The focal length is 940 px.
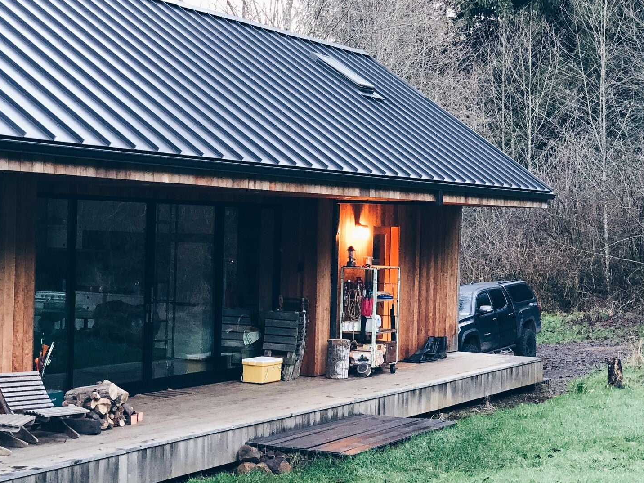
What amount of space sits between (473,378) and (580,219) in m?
13.5

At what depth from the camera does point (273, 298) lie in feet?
40.5

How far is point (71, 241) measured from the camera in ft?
32.1

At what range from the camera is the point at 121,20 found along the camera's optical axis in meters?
11.3

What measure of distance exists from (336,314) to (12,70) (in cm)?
598

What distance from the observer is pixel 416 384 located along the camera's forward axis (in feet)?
38.9

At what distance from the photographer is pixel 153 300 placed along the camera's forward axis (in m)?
10.8

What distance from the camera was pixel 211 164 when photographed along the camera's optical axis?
890 cm

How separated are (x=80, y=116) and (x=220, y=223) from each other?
3.63 m

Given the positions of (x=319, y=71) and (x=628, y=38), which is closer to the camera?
(x=319, y=71)

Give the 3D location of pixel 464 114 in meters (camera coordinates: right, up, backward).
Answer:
(4.33, 3.85, -28.50)

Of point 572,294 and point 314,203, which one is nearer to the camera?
point 314,203

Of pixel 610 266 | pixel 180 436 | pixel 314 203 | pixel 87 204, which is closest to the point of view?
pixel 180 436

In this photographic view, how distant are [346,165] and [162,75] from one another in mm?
2303

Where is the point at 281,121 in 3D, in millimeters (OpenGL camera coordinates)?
(-479, 1415, -11030)

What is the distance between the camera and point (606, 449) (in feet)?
30.6

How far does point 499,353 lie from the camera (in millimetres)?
15887

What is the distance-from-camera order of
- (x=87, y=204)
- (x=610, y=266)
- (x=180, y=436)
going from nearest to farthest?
(x=180, y=436) < (x=87, y=204) < (x=610, y=266)

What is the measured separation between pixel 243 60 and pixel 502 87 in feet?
63.8

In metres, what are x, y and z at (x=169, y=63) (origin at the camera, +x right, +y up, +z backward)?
(-1.78, 2.08, -10.92)

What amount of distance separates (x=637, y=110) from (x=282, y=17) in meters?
11.4

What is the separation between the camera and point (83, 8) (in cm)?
1107

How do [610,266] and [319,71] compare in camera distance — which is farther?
[610,266]
